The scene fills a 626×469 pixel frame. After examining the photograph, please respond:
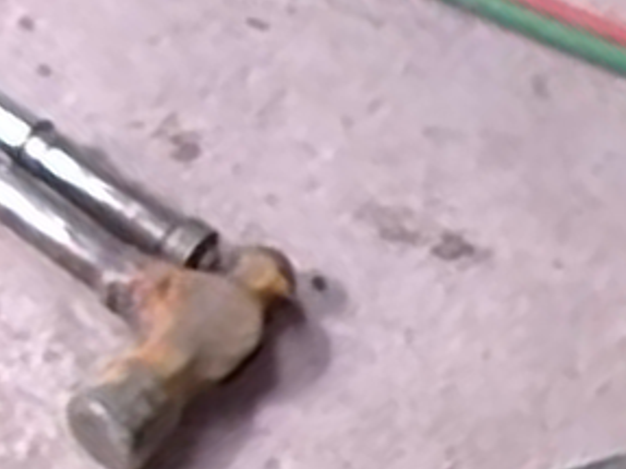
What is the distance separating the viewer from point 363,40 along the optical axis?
0.87 metres

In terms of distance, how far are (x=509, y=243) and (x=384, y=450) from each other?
0.12 metres

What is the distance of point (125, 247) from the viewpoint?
0.74 m

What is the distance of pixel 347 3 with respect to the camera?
0.89 meters

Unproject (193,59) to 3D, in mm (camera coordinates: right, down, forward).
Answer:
(-59, -85, 849)

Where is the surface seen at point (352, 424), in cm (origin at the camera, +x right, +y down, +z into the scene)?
(1.6, 8.0, 73.5)

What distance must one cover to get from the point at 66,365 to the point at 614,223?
10.14 inches

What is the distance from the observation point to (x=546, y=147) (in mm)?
831

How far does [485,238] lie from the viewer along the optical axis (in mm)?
801

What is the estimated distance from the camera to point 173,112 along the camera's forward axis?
82.4 cm

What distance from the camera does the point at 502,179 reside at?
81.7 cm

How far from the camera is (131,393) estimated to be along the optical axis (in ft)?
2.25

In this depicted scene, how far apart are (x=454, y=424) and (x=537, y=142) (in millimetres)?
159

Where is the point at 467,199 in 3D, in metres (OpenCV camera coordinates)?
(0.070, -0.016, 0.811)

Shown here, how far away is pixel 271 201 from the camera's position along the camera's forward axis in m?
0.80
